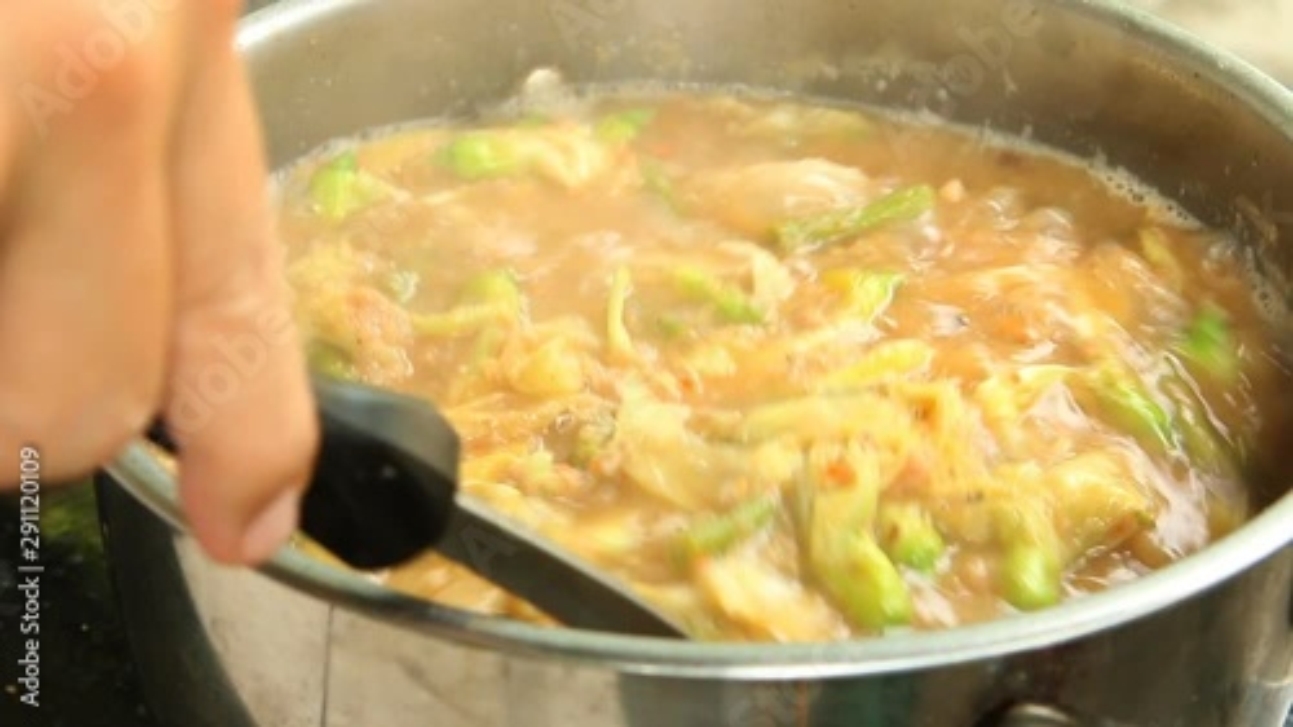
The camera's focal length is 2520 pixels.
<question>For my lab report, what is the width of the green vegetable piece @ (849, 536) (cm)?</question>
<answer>~1.3 cm</answer>
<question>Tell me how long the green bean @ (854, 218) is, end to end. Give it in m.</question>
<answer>~0.040 m</answer>
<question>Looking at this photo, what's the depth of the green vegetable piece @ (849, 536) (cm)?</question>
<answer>~49.0 cm</answer>
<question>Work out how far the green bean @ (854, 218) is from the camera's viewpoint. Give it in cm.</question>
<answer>~60.9 cm</answer>
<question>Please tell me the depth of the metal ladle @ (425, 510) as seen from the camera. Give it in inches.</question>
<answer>~15.5 in</answer>
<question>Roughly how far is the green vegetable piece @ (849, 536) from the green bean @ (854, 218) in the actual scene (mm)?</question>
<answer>~138 mm</answer>
